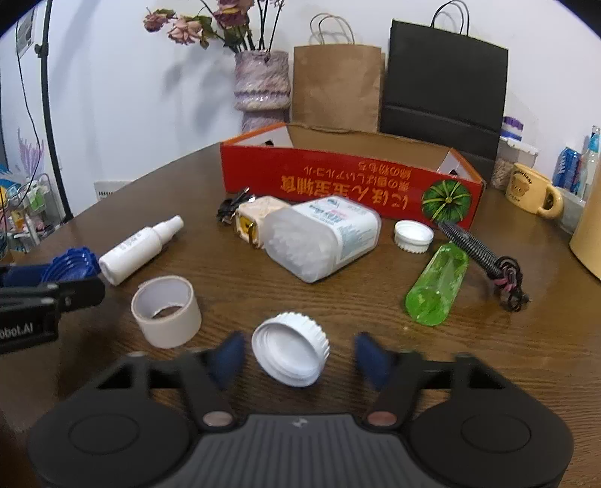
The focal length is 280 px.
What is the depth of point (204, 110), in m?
0.70
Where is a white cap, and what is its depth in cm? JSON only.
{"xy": [291, 349], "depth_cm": 14.8}
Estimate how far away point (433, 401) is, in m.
0.13
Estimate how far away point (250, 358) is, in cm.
16.3
